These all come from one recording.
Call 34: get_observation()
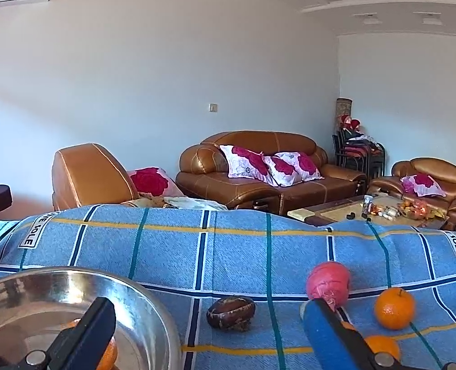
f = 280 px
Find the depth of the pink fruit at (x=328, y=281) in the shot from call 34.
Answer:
250 mm.
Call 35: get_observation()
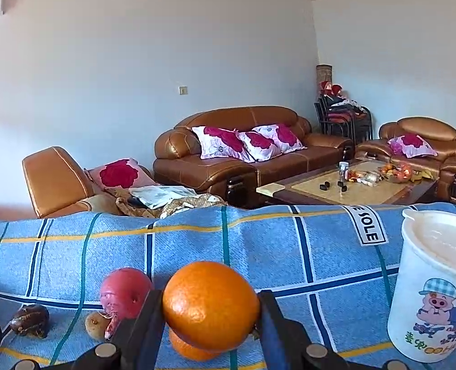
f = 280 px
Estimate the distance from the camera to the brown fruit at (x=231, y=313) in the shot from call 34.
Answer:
218 mm.
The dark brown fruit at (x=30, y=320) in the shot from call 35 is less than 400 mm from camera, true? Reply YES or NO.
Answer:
YES.
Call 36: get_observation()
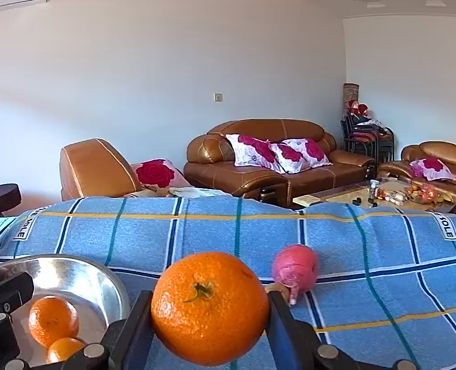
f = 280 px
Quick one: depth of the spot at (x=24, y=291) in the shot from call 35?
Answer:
247 mm.
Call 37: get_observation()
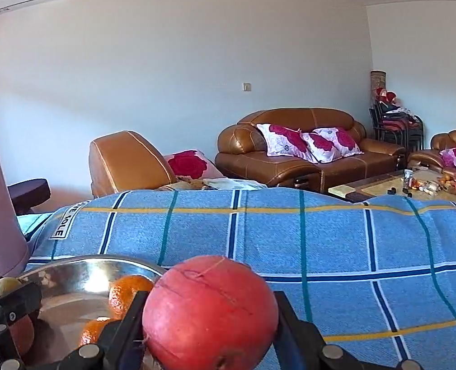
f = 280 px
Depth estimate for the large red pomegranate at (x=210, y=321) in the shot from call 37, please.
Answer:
75 mm.
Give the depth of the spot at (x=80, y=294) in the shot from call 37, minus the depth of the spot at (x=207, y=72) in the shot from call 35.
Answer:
-2665 mm.
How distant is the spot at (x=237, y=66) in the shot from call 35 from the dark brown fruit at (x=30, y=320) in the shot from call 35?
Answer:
3364 mm.
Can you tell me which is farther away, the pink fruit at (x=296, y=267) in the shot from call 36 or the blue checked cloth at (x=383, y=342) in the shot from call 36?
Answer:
The pink fruit.
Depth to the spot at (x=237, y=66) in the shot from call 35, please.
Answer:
3148 mm.
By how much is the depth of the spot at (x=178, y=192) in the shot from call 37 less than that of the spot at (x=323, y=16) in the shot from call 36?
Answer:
3278 mm.
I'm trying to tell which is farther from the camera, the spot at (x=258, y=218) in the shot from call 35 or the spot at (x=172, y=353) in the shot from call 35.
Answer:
The spot at (x=258, y=218) in the shot from call 35.
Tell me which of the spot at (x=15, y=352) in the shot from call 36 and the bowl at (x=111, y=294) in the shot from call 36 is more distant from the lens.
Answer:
The bowl at (x=111, y=294) in the shot from call 36.
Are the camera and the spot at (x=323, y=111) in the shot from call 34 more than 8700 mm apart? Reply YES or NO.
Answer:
NO.
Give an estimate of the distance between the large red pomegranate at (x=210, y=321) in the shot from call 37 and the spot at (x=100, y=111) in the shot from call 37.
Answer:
2426 mm.
